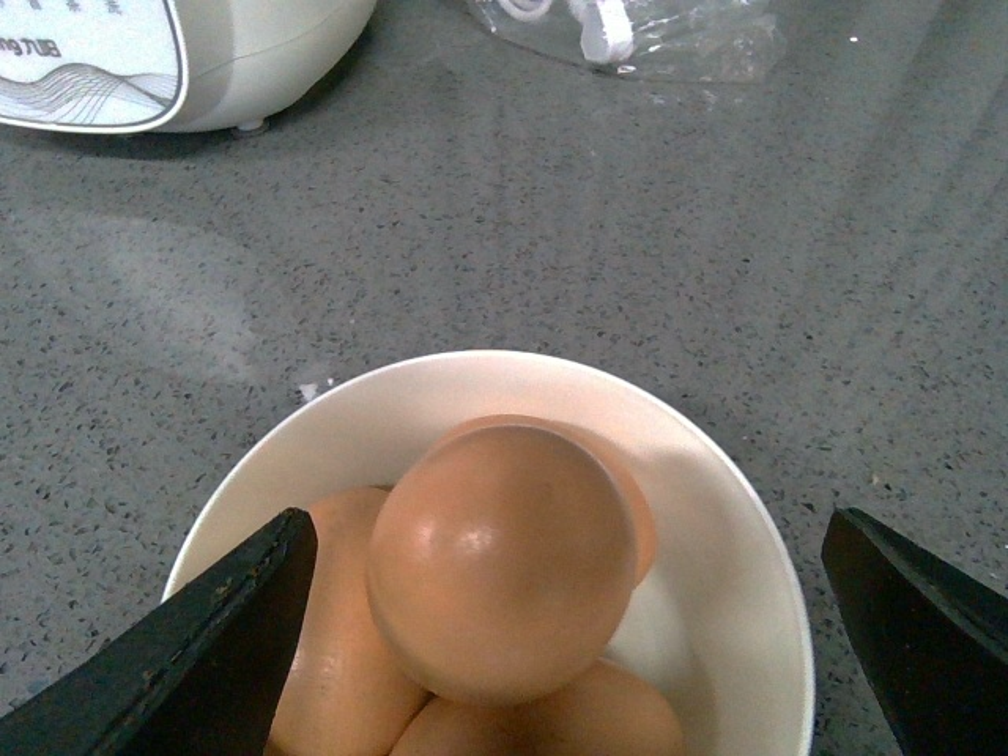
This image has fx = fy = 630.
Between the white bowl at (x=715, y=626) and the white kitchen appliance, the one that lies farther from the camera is the white kitchen appliance.
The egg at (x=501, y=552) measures 0.04 m across.
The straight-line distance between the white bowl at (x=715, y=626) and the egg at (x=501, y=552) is 0.07 m.
